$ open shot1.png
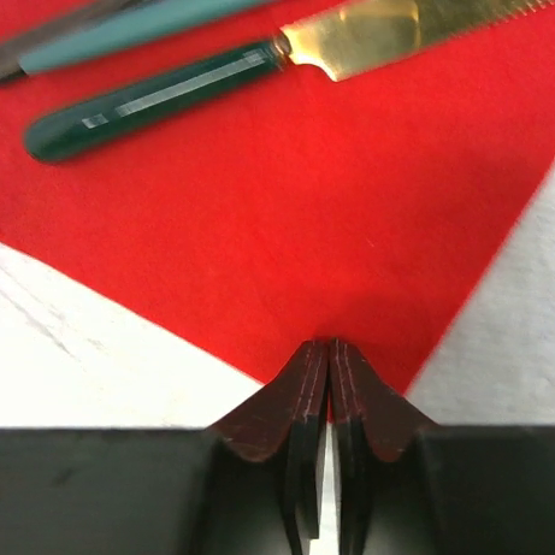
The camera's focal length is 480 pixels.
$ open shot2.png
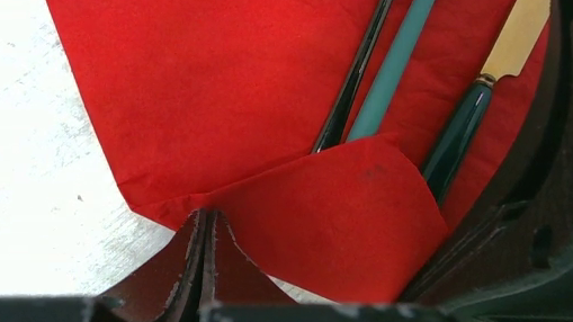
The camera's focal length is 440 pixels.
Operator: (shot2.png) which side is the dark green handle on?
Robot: right
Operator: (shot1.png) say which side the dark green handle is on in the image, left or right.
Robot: left
